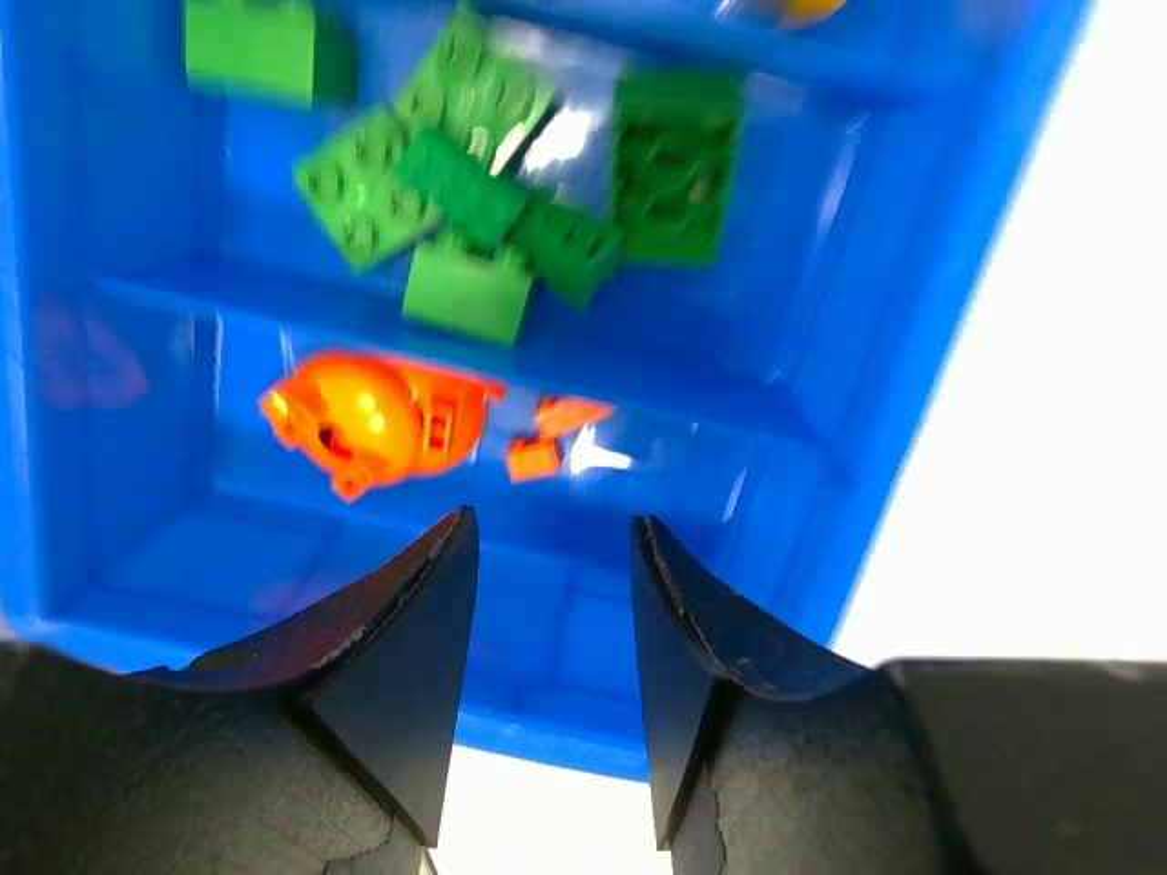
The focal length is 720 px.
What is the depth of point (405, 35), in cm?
19.4
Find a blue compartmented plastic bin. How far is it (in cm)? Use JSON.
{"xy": [172, 277], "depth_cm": 18.5}
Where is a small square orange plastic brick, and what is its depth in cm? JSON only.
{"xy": [533, 460], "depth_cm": 23.2}
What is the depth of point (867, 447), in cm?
15.1
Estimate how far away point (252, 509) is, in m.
0.24
